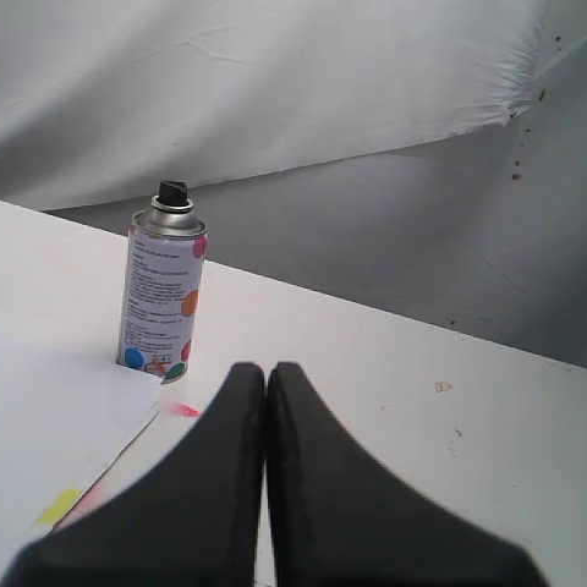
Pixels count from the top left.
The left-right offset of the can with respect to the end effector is 7.0 centimeters left.
